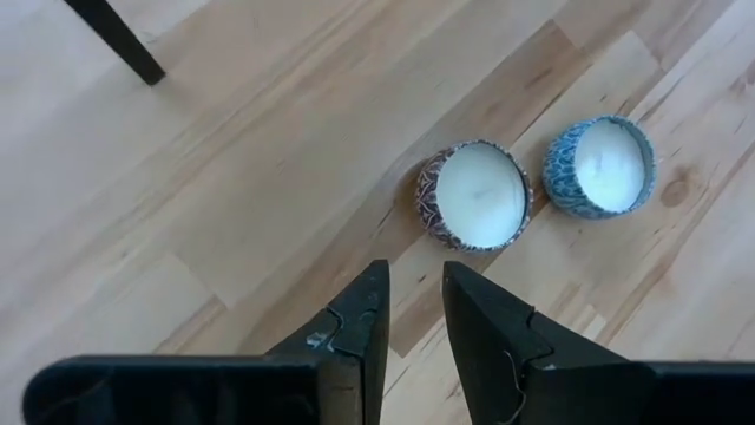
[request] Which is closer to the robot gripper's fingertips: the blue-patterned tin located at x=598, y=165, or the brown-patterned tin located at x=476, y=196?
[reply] the brown-patterned tin
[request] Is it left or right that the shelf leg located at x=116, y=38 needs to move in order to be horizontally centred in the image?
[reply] right
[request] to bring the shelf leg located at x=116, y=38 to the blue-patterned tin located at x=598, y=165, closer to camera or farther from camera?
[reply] farther
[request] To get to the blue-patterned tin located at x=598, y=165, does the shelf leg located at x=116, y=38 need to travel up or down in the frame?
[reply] down
